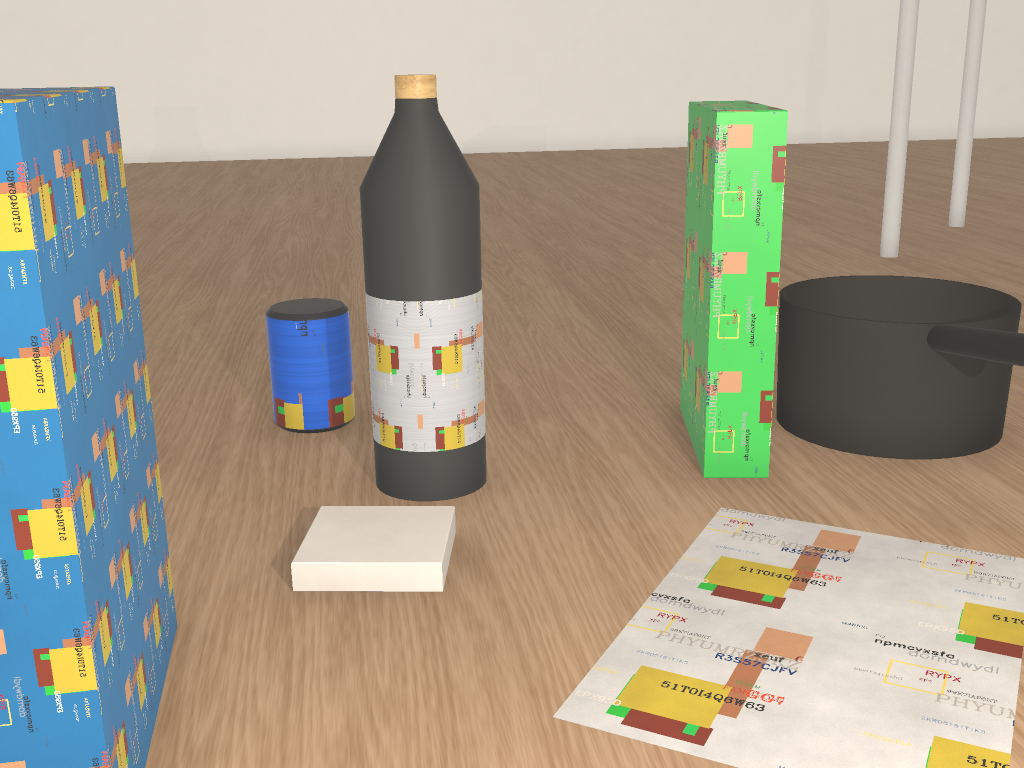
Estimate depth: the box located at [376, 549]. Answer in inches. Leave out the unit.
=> 27.8
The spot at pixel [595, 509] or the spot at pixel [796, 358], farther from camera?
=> spot at pixel [796, 358]
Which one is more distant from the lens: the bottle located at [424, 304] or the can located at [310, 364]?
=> can
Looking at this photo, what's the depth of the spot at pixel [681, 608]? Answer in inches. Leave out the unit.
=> 26.2
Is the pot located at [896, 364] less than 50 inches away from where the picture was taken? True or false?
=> true
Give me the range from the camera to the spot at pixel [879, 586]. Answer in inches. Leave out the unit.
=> 27.1
